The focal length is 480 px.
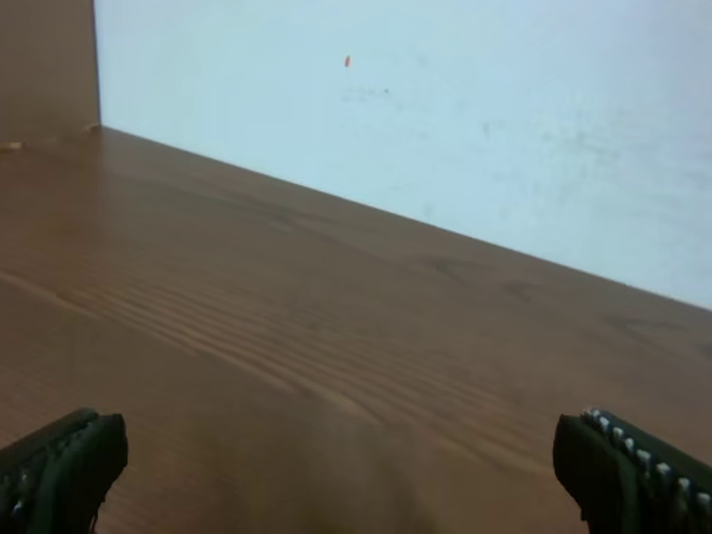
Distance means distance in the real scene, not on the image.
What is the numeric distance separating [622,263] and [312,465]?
47.3 centimetres

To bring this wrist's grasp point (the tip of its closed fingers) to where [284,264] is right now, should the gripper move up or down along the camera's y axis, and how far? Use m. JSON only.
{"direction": "up", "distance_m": 0.036}

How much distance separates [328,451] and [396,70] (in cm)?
43.7

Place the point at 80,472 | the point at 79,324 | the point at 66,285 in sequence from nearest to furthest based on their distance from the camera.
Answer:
the point at 80,472
the point at 79,324
the point at 66,285

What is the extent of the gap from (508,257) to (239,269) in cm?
32.4

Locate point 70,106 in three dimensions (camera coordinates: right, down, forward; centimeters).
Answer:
(-38.5, -21.7, 63.6)

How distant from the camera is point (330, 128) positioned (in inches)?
24.01

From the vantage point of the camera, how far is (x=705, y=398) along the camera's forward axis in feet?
1.401

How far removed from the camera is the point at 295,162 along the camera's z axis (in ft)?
2.104

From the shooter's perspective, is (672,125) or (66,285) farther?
(672,125)

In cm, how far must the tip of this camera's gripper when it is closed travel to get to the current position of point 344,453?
21.9

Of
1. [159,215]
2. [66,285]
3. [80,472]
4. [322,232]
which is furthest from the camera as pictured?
[322,232]

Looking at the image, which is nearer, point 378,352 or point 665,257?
point 378,352

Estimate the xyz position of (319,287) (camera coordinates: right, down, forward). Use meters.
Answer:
(-0.034, 0.019, 0.451)

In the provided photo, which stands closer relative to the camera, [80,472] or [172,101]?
[80,472]

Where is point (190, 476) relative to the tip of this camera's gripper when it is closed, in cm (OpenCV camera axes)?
(-8.9, 8.3, 16.9)

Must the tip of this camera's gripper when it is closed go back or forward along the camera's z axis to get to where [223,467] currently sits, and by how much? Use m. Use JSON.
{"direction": "forward", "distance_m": 0.178}

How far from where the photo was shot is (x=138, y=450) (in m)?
0.271

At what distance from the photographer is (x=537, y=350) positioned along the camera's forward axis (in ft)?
1.430

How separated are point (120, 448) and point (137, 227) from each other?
0.427 m

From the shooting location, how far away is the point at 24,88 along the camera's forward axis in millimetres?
565

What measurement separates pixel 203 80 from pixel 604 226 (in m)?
0.533

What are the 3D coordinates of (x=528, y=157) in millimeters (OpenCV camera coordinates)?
(200, -126, 562)

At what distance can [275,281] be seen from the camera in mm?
446

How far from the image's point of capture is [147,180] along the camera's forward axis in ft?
1.870

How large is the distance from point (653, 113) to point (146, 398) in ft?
1.803

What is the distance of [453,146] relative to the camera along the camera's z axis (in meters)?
0.580
